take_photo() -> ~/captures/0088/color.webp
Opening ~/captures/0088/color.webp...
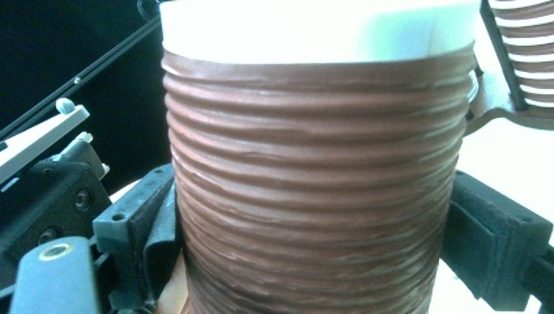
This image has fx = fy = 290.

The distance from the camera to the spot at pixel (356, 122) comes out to 5 centimetres.
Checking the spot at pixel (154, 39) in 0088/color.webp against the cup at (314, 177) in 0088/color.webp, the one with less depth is the cup at (314, 177) in 0088/color.webp.
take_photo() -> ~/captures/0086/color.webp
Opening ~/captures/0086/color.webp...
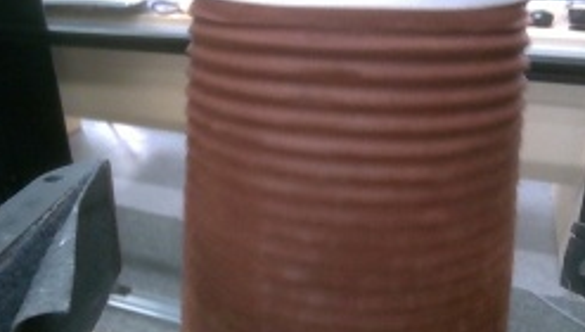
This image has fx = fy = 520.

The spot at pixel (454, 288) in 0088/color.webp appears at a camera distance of 18 centimetres.
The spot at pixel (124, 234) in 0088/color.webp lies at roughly 6 centimetres from the camera.
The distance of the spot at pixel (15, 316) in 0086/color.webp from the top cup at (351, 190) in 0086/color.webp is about 5 centimetres.
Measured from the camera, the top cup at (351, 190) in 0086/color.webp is 9 centimetres away.
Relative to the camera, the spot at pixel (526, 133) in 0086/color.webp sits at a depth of 143 centimetres.
